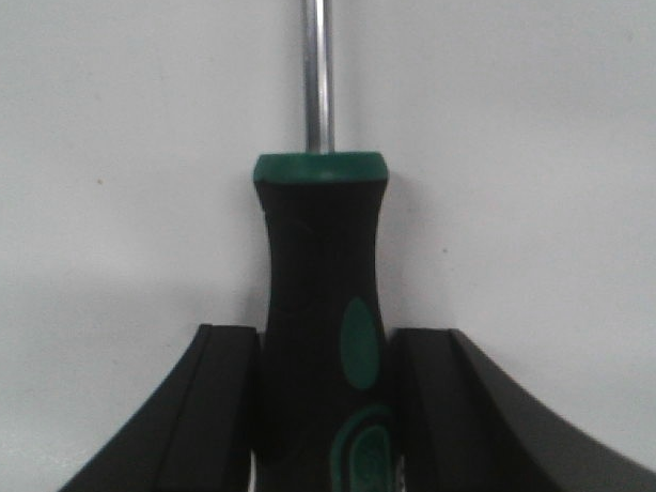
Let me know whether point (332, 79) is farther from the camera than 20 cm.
No

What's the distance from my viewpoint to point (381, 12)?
10.9 cm

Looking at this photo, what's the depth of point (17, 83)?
12.3 cm

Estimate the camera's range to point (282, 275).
10.0 cm

